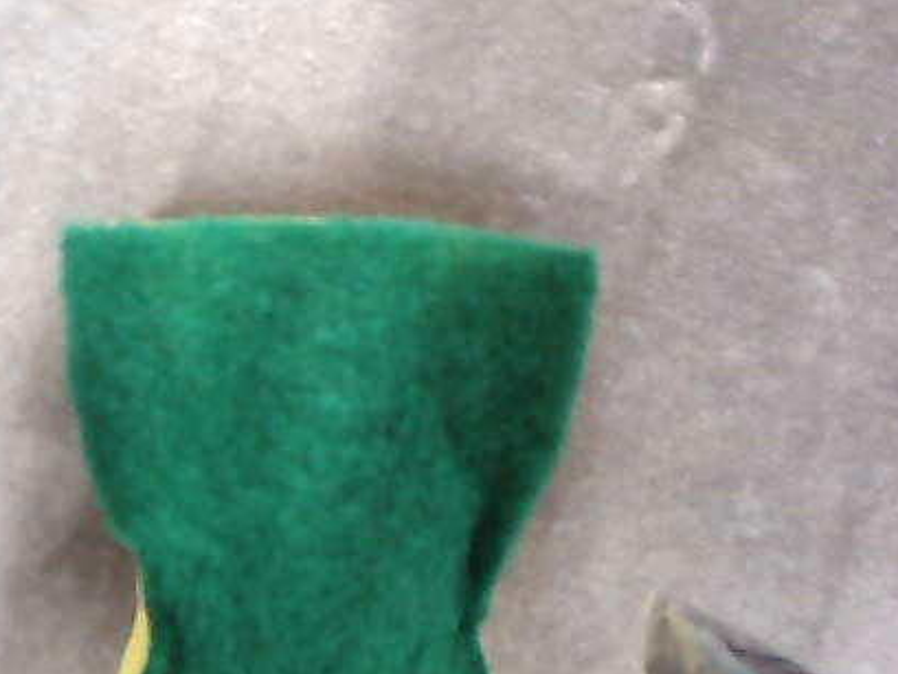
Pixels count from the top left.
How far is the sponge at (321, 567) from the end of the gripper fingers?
0.6 in
